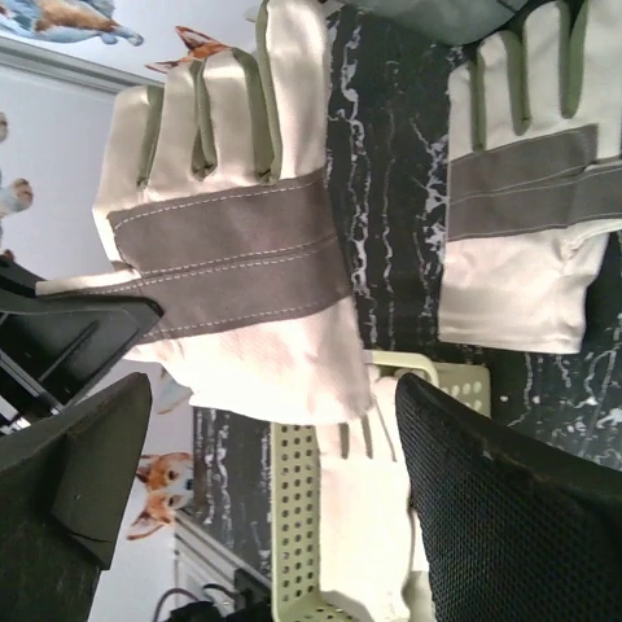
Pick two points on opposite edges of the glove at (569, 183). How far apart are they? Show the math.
Actual size ~ 23.5 cm
Endpoints: (563, 353), (576, 25)
Size in the image = sqrt((576 - 563)**2 + (353 - 25)**2) = 328 px
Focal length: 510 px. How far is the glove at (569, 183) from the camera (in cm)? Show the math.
Depth = focal length * actual size / size in the image = 510 * 23.5 / 328 = 36.5 cm
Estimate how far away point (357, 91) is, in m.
0.547
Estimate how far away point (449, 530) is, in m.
0.104
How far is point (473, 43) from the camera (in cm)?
43.3
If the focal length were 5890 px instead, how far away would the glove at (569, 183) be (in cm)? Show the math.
Depth = focal length * actual size / size in the image = 5890 * 23.5 / 328 = 422.0 cm
